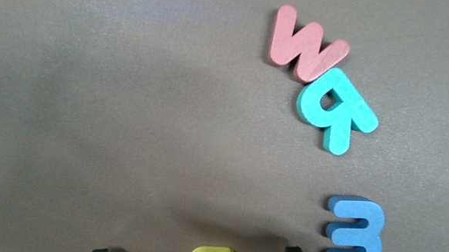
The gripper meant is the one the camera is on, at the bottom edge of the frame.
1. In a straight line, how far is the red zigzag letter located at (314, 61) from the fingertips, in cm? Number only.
11.4
